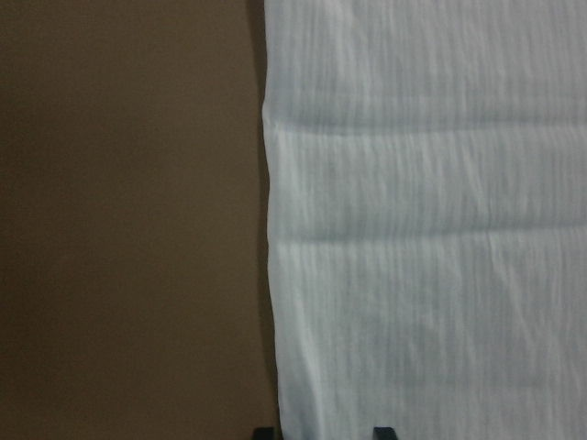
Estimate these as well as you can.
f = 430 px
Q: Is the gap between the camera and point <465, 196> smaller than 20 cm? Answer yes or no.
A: Yes
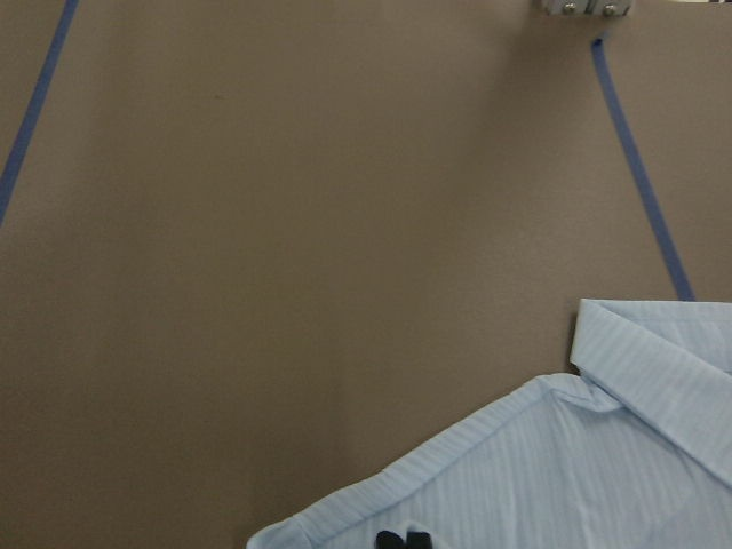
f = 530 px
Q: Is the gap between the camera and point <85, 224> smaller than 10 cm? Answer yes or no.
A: No
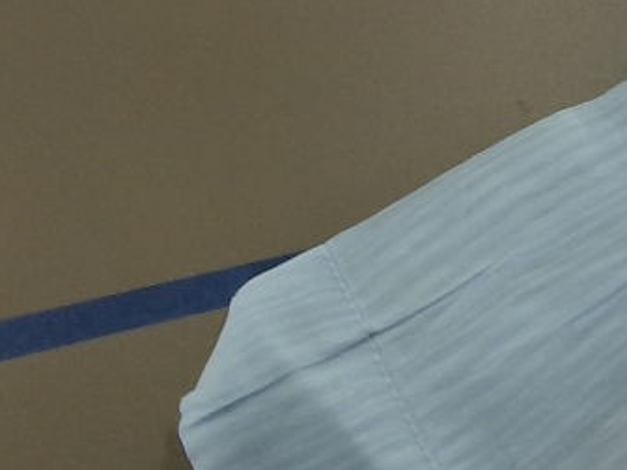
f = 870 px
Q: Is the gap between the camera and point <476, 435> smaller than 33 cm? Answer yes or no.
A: Yes
